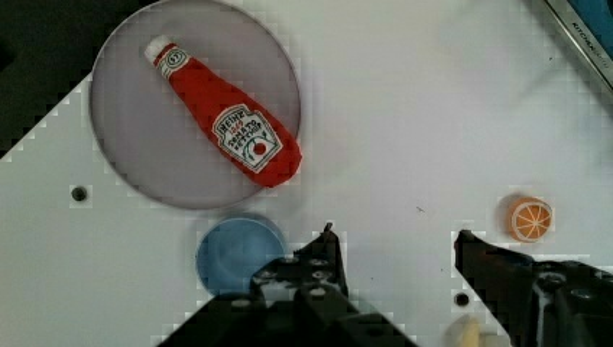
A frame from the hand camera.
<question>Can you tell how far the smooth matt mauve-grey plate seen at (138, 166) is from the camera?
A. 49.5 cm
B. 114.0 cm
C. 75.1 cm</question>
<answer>A</answer>
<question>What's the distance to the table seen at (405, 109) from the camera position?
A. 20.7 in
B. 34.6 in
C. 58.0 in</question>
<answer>A</answer>
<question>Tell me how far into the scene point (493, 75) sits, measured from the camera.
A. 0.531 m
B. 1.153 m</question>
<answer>A</answer>
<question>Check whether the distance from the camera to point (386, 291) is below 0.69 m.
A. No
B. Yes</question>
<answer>B</answer>
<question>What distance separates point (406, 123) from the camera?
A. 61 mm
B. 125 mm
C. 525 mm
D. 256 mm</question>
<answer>C</answer>
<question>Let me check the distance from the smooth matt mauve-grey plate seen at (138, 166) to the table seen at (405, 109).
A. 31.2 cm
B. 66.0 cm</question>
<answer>A</answer>
